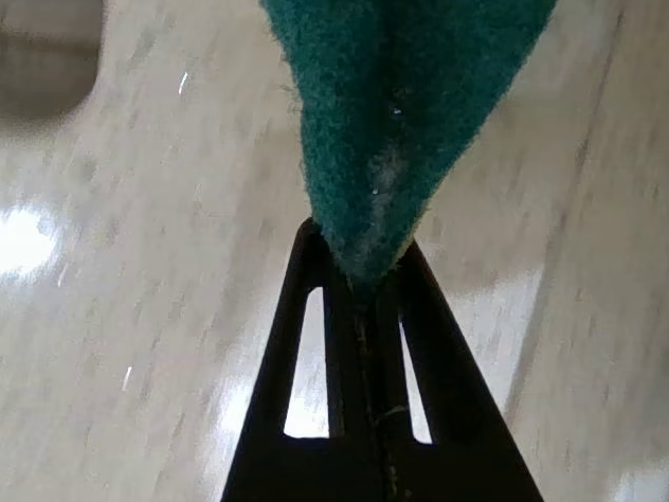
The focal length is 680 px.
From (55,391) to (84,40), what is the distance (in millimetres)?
77

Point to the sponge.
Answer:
(413, 18)

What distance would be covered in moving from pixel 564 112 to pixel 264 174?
0.214ft

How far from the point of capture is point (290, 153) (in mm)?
146

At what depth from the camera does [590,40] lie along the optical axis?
14.5 cm

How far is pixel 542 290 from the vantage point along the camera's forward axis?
6.14 inches

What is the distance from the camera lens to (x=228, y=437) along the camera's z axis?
6.37 inches

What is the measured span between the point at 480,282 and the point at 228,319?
58 millimetres

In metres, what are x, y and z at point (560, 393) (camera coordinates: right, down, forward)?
(0.051, 0.032, 0.158)

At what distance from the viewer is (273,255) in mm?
151

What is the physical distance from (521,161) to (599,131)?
0.016m

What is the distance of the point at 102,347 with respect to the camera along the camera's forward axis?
0.151m

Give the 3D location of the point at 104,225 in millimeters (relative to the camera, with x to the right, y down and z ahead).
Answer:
(-50, -6, 144)

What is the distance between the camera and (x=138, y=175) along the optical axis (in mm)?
142

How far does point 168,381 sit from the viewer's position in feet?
0.509
